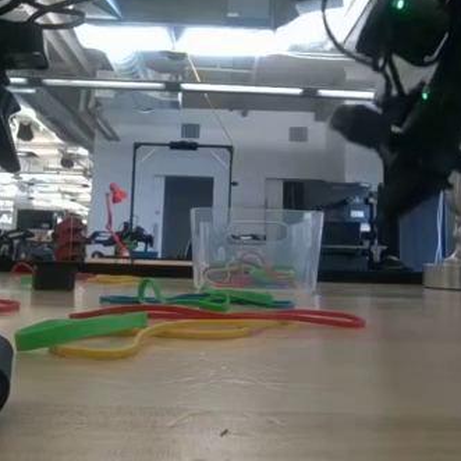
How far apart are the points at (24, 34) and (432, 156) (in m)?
0.402
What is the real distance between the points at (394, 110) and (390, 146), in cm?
5.5
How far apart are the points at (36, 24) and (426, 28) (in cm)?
35.2
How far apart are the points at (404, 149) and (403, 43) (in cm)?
9.5
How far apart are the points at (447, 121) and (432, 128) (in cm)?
1.4
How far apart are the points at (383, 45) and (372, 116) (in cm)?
6.5
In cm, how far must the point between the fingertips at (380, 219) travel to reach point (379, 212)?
1.0
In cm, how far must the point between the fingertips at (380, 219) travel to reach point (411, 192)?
4.7
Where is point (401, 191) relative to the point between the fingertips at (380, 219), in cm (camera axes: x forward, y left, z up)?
-4.1, -0.6, 2.9
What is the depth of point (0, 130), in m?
0.421
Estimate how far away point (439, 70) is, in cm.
41.4
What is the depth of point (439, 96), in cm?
41.0
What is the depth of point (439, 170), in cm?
45.0
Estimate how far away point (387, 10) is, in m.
0.400
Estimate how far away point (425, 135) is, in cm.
42.2
